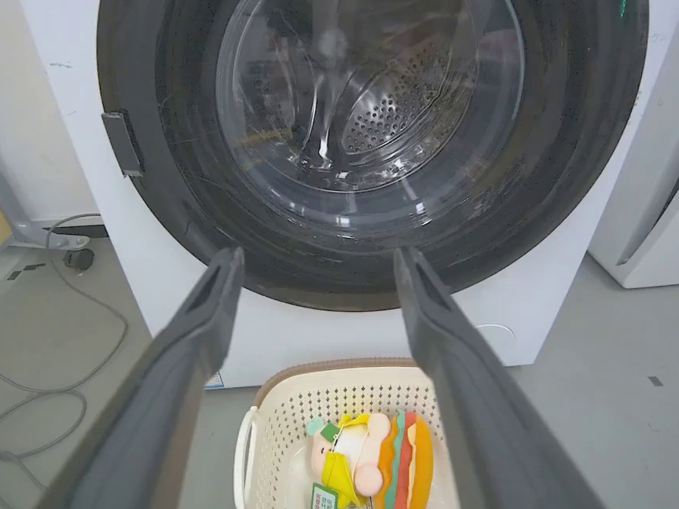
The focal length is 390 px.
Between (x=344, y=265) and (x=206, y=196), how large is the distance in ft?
0.592

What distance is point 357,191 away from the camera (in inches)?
18.76

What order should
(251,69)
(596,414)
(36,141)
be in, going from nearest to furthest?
(251,69), (596,414), (36,141)

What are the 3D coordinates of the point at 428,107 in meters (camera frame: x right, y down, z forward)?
(0.099, -0.165, 0.425)

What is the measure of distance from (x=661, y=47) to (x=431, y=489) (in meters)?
0.583

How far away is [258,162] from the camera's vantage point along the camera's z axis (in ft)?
1.417

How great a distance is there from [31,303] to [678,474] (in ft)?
4.166

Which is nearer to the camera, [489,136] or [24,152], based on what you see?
[489,136]

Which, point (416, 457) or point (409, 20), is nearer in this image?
point (409, 20)

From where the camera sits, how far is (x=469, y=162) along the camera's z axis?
17.65 inches

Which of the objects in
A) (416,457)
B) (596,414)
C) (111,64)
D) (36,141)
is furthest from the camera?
(36,141)

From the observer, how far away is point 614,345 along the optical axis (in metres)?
0.742

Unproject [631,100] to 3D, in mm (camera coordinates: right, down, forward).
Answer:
(270, -143, 348)

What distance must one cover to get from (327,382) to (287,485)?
0.155 metres

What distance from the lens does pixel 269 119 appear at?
411 mm

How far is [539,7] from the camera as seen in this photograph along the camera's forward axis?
327 millimetres

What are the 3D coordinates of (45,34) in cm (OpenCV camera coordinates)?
(-26.0, -19.5, 31.3)

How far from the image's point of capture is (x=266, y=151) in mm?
429

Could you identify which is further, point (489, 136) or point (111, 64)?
point (489, 136)

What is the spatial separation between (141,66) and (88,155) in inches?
4.97

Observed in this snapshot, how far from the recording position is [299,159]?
0.446m

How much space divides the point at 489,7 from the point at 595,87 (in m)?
0.123

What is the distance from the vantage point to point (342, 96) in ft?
1.345
